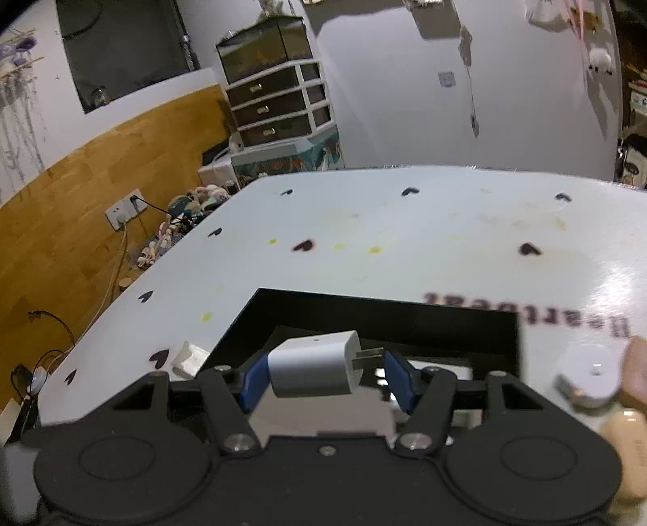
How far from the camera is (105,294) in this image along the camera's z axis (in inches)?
35.15

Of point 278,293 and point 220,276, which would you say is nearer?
point 278,293

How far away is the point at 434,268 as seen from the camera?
31.5 centimetres

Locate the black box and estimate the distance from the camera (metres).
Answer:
(384, 320), 0.211 metres

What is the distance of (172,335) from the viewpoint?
0.34 m

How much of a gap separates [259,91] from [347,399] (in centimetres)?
108.6

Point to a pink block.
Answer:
(639, 372)

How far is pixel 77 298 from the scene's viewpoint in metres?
0.79

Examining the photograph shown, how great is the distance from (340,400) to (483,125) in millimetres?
1068

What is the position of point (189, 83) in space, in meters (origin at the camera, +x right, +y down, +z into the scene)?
(-0.643, -0.901, 1.054)

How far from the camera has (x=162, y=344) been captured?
0.33 meters

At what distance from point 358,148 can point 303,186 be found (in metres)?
0.69

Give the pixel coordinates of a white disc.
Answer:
[586,381]

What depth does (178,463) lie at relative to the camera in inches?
1.75

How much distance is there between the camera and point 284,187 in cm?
62.6

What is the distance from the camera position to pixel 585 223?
0.979 feet

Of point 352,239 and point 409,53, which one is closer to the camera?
point 352,239

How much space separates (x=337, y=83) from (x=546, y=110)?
31.43 inches

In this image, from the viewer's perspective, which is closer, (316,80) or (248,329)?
(248,329)

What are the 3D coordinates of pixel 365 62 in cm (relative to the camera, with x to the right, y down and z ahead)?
(13.2, -81.5, 90.8)
